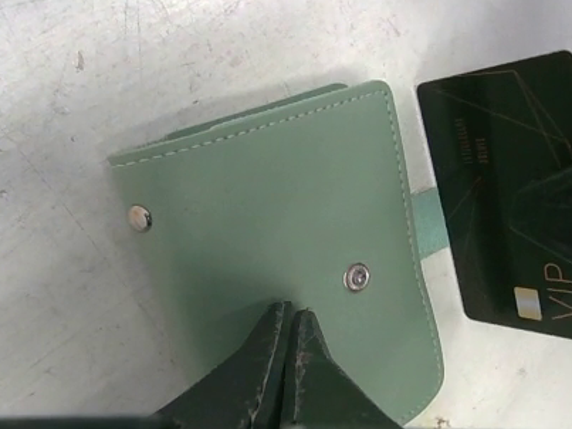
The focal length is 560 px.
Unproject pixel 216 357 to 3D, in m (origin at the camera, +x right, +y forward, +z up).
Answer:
(-0.018, 0.142, -0.037)

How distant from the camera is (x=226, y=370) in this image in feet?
0.322

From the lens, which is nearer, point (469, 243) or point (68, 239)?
point (68, 239)

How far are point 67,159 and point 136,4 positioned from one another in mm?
42

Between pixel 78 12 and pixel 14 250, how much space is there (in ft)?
0.188

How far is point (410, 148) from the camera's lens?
0.605ft

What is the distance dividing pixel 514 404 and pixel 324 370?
0.154 meters

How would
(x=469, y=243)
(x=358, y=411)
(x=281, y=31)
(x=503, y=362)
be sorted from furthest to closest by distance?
(x=503, y=362)
(x=469, y=243)
(x=281, y=31)
(x=358, y=411)

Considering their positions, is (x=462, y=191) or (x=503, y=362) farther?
(x=503, y=362)

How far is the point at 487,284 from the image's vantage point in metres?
0.182

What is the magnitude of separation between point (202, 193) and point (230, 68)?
3.9cm

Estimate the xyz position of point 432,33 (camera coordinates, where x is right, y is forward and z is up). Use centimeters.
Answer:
(4.9, 18.7, 6.0)

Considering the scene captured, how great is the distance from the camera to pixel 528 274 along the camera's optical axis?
0.549ft

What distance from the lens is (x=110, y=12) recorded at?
0.454 ft

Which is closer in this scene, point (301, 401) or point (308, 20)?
point (301, 401)

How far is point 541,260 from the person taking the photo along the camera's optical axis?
162 millimetres

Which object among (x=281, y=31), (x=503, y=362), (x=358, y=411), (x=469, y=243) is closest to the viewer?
(x=358, y=411)

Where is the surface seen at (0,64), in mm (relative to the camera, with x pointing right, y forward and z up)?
(-63, 128, 33)

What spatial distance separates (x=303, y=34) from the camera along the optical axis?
16.4 cm

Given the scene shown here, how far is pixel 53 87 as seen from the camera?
0.133 m

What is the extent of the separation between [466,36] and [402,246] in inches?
3.20

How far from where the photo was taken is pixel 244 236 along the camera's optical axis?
14.2 cm
